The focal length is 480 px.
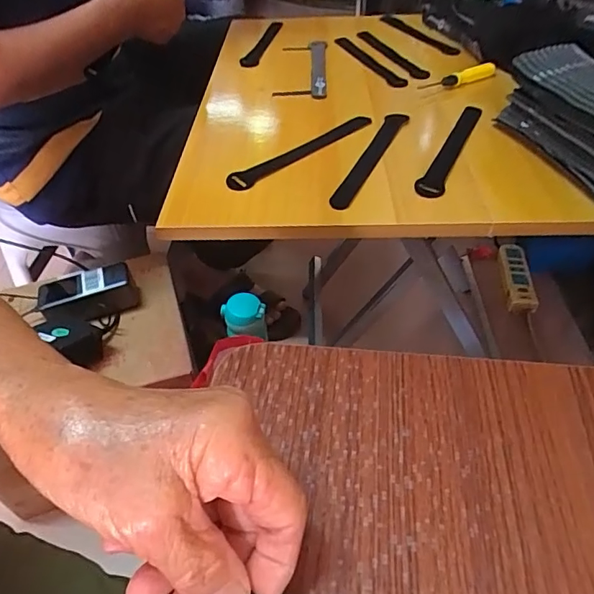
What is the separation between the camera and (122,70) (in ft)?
2.401

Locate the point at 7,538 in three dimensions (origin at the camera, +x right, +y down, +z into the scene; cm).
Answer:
(-19.7, 16.4, 32.8)

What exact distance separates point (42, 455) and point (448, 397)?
0.196m

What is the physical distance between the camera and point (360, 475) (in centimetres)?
23.6

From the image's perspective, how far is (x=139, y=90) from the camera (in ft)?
2.421

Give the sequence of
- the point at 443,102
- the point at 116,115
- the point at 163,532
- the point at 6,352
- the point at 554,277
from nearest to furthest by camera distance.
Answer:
1. the point at 163,532
2. the point at 6,352
3. the point at 443,102
4. the point at 116,115
5. the point at 554,277

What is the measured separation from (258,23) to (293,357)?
32.47 inches

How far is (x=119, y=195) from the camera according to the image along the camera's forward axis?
741 millimetres

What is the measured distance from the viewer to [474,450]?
9.50 inches

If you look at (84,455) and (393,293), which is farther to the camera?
(393,293)

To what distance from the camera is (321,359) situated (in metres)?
0.285

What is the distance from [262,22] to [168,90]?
0.915 feet

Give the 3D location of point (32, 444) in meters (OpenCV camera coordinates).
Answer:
(-0.091, 0.051, 0.166)

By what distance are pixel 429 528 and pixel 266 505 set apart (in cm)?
8.6

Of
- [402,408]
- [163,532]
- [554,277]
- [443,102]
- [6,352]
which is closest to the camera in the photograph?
[163,532]

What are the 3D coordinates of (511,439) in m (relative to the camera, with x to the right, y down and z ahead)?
(0.109, 0.072, 0.246)

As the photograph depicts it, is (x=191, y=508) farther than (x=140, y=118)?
No

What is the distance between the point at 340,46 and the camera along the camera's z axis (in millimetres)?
776

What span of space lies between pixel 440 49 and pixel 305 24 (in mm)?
258

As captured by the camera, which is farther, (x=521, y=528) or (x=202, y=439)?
(x=521, y=528)

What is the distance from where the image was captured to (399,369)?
27.6 centimetres

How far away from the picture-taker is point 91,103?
0.724 metres

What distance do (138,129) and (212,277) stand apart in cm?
38.0
